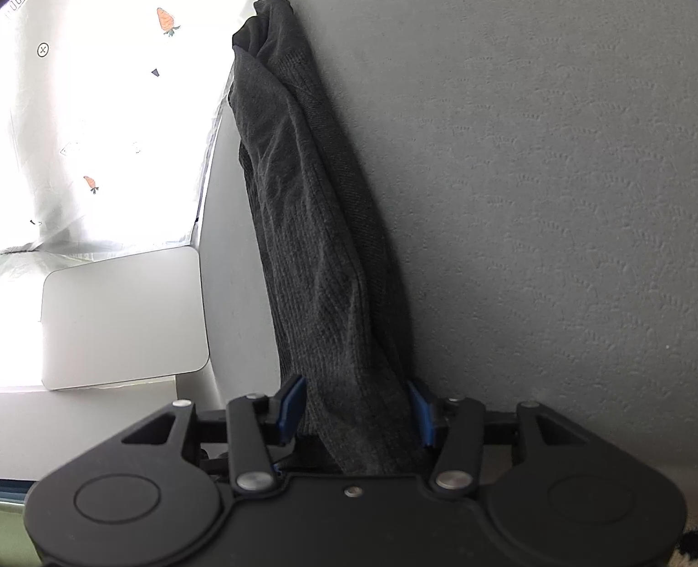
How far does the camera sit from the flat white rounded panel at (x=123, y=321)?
31.8 inches
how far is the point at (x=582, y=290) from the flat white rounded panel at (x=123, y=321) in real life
40.2 inches
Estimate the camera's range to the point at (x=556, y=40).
3.8 inches
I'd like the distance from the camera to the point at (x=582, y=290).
4.2 inches
